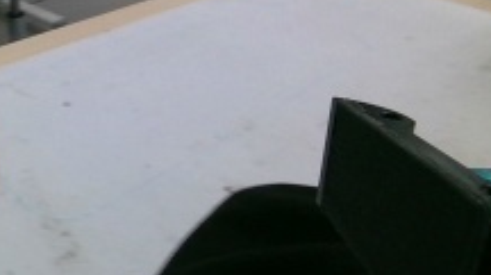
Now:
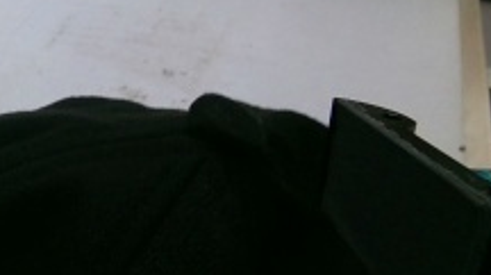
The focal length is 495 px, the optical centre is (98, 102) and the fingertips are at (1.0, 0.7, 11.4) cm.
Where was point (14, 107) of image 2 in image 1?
[289, 173]
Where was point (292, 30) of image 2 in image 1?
out of view
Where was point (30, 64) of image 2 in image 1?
[303, 137]
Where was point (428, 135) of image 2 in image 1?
out of view
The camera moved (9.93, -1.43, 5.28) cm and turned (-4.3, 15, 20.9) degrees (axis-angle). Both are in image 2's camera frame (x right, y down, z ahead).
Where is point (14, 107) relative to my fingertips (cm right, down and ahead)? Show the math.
Same point in image 1: (289, 173)
Lens distortion: small
With the camera's turn undone = (289, 173) rotated by (4.3, -15, -20.9) degrees = (158, 87)
Shift in x = 158 − 14 = 144 px
Pixels from centre = 158 − 98 = 60 px
Depth = (focal length × move right − pixels from centre × move ahead) / shift = (495 × 9.93 − 60 × 5.28) / 144 = (4915.35 − 316.8) / 144 = 4598.55 / 144 = 31.9 cm
Right of the camera = (x − centre x) × depth / focal length = (14 − 98) × 31.9 / 495 = -5.4 cm
Down from the camera = (y − centre y) × depth / focal length = (107 − 102) × 31.9 / 495 = 0.3 cm
Offset = (right, down, depth) − fingertips = (-5.4, 0.3, 31.9) − (1.0, 0.7, 11.4) = (-6.4, -0.4, 20.5) cm
Is that point where the fingertips would close? no
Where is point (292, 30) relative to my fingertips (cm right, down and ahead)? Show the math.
Same point in image 1: out of view, so can't triangulate
Estimated depth ≈ 34.3 cm
Right of the camera = (x − centre x) × depth / focal length = (292 − 98) × 34.3 / 495 = 13.4 cm
Down from the camera = (y − centre y) × depth / focal length = (30 − 102) × 34.3 / 495 = -5.0 cm
Offset = (right, down, depth) − fingertips = (13.4, -5.0, 34.3) − (1.0, 0.7, 11.4) = (12.4, -5.7, 22.9) cm
Is that point where the fingertips would close? no
